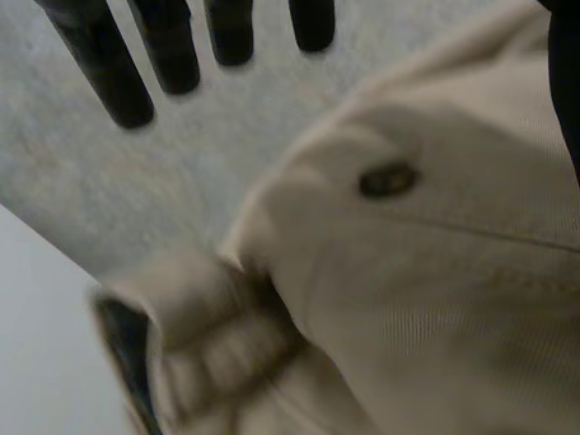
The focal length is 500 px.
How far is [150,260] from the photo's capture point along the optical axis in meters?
0.471

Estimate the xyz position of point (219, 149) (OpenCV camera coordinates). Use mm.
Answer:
(-63, -61, 461)

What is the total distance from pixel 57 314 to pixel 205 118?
0.205 meters

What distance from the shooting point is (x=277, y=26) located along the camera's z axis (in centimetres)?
45.0

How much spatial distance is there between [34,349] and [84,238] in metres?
0.107

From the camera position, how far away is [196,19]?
0.443 m

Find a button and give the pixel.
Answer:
(388,179)

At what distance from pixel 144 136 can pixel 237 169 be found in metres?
0.086

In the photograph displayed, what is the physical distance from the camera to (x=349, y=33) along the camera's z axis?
1.492 feet

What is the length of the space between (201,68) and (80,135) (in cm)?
12.1

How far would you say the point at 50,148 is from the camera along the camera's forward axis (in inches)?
17.79

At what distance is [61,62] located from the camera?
44.4cm

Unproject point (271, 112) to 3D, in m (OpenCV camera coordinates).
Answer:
(-0.016, -0.095, 0.460)

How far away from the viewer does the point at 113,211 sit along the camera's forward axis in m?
0.462

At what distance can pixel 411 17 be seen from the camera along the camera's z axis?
1.497ft
